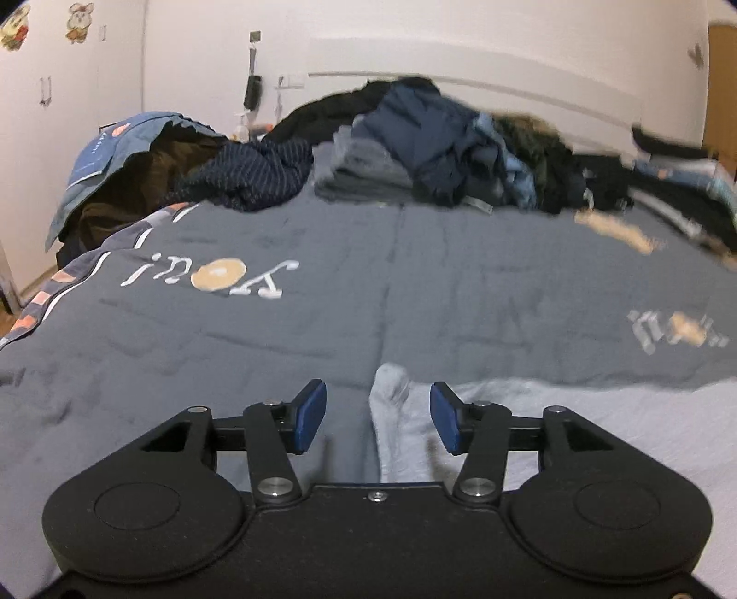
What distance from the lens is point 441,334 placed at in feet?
0.875

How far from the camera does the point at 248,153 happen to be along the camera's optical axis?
605mm

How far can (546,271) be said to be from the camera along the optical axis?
1.257 ft

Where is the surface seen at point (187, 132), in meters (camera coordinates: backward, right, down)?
(-0.782, -0.543, -0.489)

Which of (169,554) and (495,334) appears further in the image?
(495,334)

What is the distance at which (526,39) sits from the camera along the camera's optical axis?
3.730 ft

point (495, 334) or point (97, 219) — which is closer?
point (495, 334)

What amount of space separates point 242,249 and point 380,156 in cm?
31.0

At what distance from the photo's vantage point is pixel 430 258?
38.4 centimetres

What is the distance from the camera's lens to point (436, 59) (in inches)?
48.86

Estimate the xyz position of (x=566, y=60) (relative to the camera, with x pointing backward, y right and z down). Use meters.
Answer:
(-1.150, 0.897, -1.166)

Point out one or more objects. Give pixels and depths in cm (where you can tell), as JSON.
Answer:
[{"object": "blue pillow", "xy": [120, 152], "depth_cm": 55.0}, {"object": "white wall", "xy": [430, 18], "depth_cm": 115.6}, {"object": "pale grey garment", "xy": [591, 407]}, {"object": "grey bed cover", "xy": [369, 286], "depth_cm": 32.1}]

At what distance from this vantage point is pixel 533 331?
0.278 m

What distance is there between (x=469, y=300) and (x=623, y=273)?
0.974 feet

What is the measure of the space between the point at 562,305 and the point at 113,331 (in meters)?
0.430

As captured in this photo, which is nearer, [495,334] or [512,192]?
[495,334]

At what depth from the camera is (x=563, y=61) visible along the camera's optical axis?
3.808 ft

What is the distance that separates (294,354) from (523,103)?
62.84 inches
